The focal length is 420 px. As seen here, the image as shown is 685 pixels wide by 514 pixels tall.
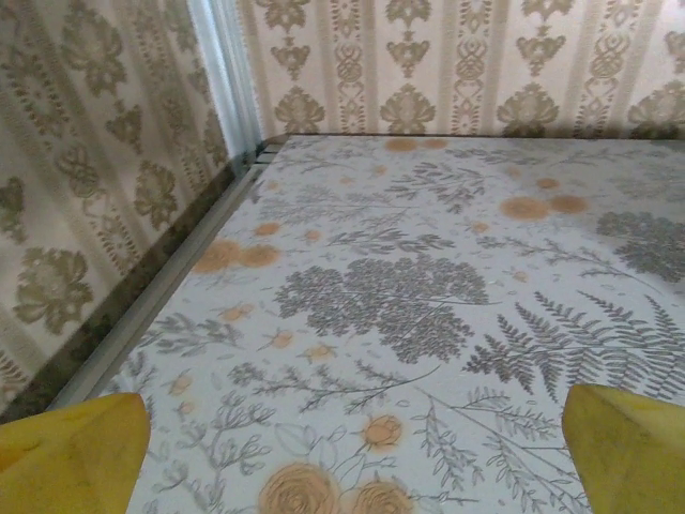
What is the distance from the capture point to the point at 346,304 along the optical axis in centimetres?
30.5

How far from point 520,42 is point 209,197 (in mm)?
402

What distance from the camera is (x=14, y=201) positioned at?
11.19 inches

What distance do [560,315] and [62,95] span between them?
39.7 centimetres

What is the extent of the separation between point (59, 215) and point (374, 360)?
263mm

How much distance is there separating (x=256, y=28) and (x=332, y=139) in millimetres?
158

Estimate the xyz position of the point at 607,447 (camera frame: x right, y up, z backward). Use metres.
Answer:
(0.050, -0.036, -0.079)

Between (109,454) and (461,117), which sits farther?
(461,117)

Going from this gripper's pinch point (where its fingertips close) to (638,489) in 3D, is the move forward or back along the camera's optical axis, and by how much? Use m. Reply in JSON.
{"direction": "back", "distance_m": 0.023}

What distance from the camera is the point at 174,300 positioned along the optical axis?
12.73 inches

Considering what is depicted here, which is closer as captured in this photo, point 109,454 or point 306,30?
point 109,454

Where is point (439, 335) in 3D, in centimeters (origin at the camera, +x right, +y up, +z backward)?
(6.2, -5.2, -27.6)

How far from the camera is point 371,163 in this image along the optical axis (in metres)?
0.47

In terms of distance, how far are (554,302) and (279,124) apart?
42.4cm

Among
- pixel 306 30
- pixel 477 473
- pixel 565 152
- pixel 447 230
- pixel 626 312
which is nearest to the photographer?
pixel 477 473

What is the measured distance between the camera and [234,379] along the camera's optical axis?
262 mm

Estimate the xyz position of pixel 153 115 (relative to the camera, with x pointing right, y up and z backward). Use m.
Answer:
(-0.193, 0.142, -0.414)

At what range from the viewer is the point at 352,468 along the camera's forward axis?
21.4cm

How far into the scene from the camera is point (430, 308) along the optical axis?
0.29 m

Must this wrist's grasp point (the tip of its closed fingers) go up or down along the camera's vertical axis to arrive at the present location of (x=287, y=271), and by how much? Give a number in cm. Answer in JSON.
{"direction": "up", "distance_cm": 2.3}

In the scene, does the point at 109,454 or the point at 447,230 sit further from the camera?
the point at 447,230

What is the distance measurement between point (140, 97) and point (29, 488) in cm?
40.8

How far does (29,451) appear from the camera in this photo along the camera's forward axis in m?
0.07

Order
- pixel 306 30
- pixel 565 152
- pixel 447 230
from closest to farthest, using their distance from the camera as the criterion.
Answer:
pixel 447 230 < pixel 565 152 < pixel 306 30

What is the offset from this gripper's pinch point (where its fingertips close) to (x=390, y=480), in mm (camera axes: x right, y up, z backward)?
(20, -77, -114)

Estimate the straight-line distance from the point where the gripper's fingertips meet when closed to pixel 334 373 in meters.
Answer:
0.17

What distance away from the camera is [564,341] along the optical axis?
0.865 ft
